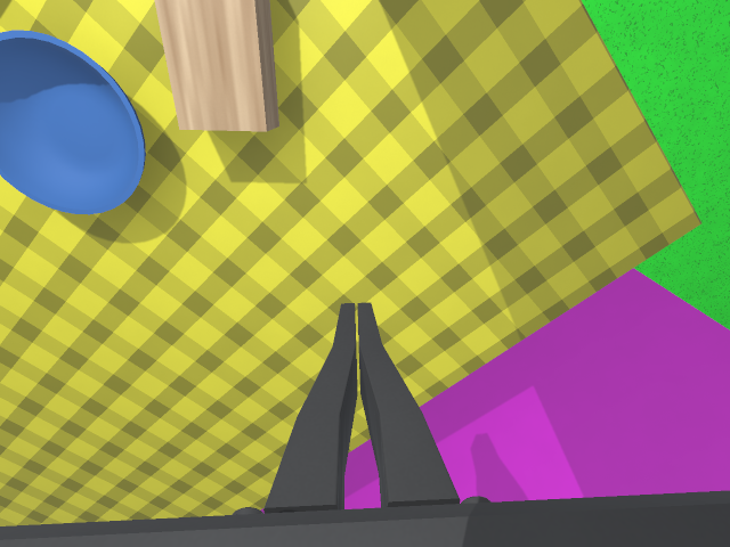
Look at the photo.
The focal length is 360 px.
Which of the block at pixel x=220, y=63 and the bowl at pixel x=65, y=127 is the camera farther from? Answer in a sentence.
It's the bowl.
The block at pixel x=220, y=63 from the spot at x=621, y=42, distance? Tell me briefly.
Roughly 124 cm in a straight line.
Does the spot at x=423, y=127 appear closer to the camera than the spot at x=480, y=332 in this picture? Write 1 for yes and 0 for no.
1
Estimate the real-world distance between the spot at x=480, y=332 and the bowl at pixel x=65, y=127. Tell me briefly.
30 cm or so.
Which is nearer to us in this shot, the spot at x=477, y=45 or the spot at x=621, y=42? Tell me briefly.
The spot at x=477, y=45.
